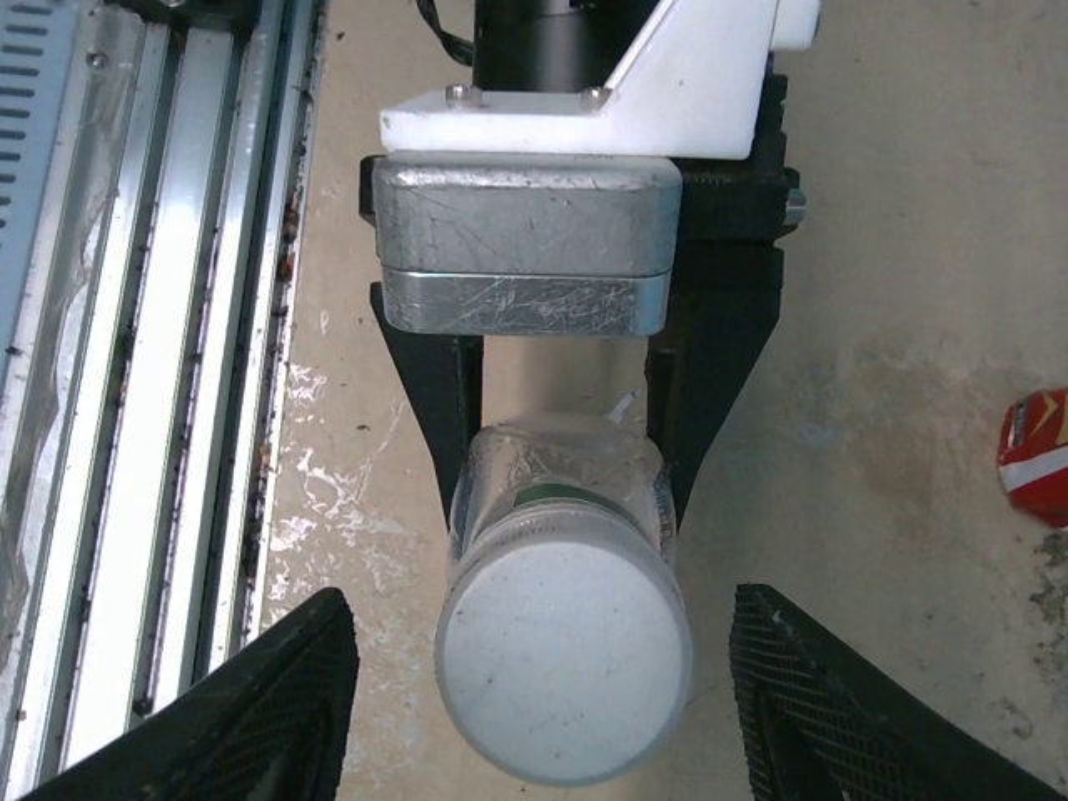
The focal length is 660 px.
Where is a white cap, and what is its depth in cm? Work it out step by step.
Pixel: (564, 649)
Opposite edges: (436, 644), (691, 644)
Size in the image = 691 - 436 = 255 px
Actual size ≈ 3.8 cm
Distance from the camera = focal length × actual size / size in the image = 660 × 3.8 / 255 = 9.8 cm
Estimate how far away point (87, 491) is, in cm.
27.6
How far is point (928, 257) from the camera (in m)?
0.353
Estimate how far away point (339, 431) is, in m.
0.295
